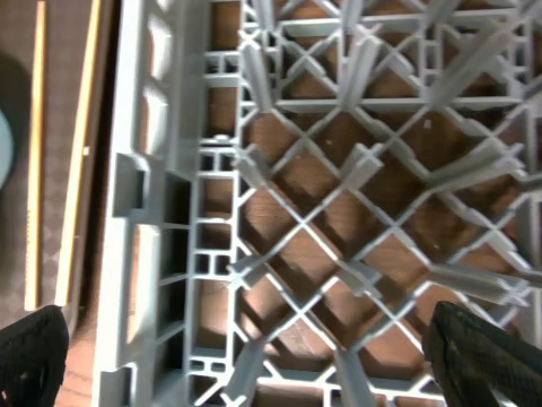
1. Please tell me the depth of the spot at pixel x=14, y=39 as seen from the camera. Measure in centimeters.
27.9
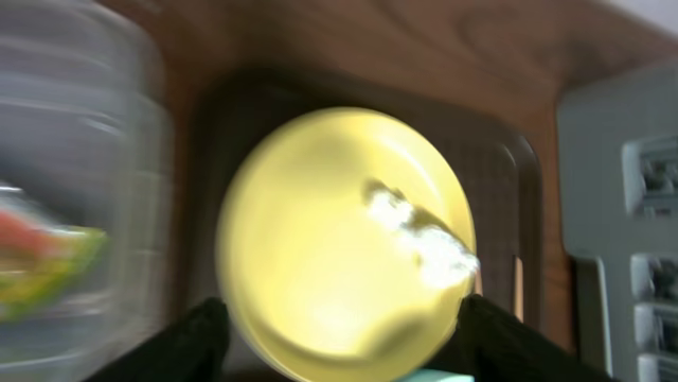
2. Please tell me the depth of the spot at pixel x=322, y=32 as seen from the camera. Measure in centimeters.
26.5
